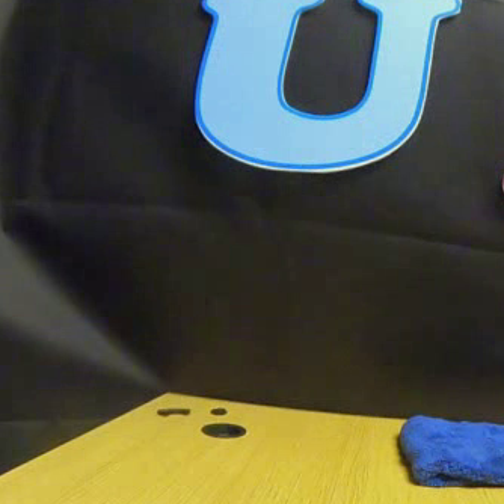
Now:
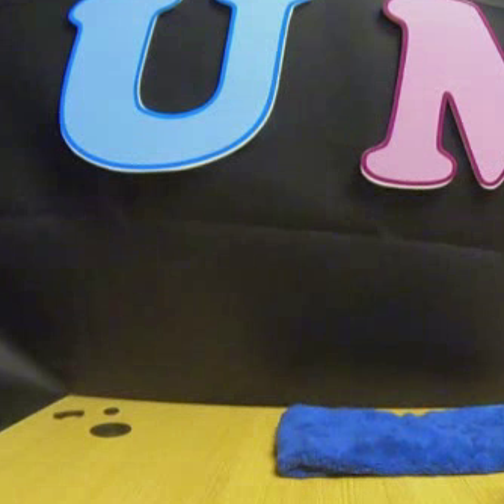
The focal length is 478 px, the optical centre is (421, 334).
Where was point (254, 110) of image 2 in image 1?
[402, 120]
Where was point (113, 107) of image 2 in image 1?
[256, 103]
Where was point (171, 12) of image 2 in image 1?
[313, 13]
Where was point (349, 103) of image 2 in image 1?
[488, 120]
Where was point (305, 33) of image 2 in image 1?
[449, 47]
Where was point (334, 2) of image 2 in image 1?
[475, 19]
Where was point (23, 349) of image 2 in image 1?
[124, 341]
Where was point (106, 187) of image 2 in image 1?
[242, 184]
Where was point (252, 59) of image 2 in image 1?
[400, 68]
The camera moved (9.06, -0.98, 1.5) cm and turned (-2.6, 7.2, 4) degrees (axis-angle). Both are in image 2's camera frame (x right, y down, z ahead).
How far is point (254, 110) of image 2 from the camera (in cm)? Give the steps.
Match in image 1: (402, 120)
Lens distortion: too large to triangulate
Depth by eye ≈ 49.9 cm
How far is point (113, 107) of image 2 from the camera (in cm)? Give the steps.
Match in image 1: (256, 103)
Lens distortion: too large to triangulate
Depth by eye ≈ 43.2 cm
